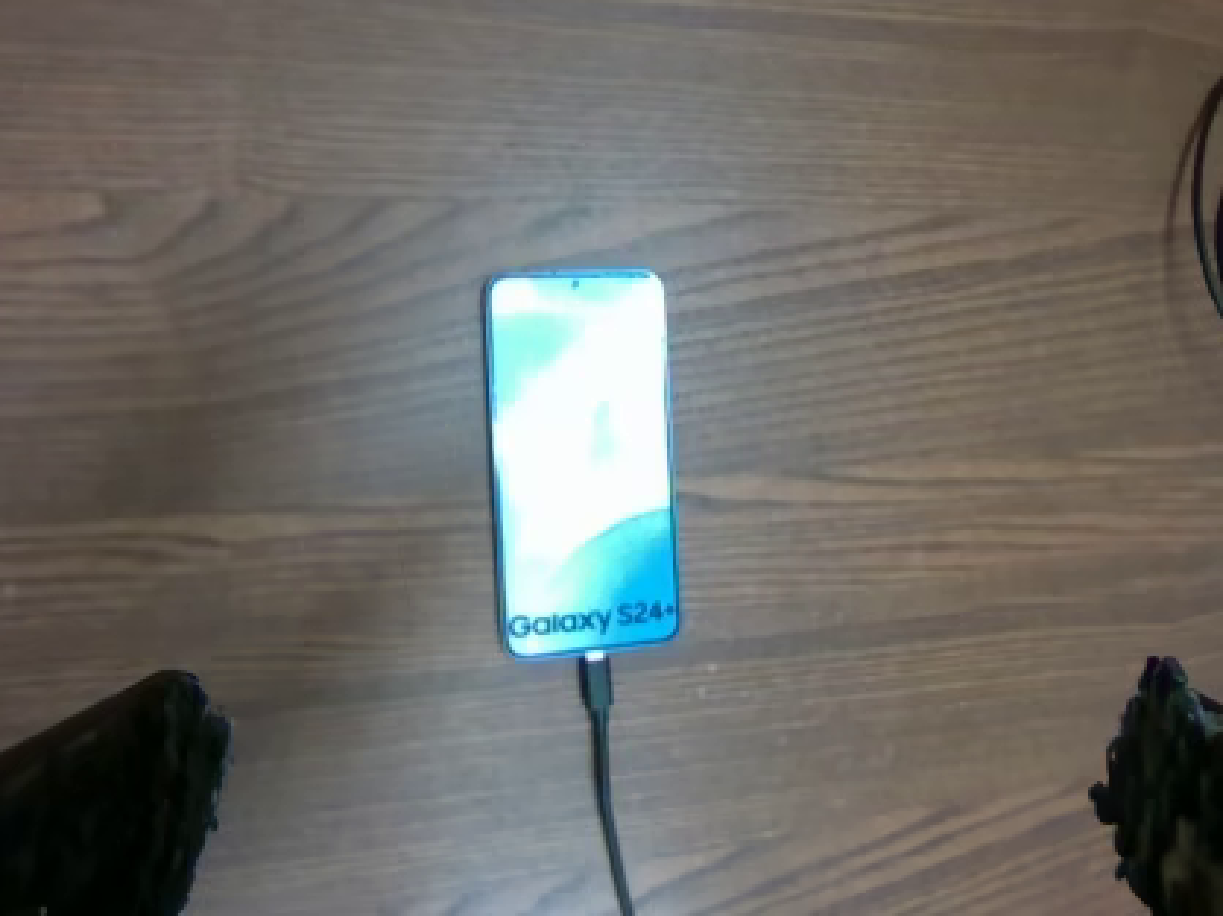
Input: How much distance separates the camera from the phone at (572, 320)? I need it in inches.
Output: roughly 15.7in
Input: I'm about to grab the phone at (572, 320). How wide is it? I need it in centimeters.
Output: roughly 7.4cm
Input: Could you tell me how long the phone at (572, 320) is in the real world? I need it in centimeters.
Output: roughly 15.6cm
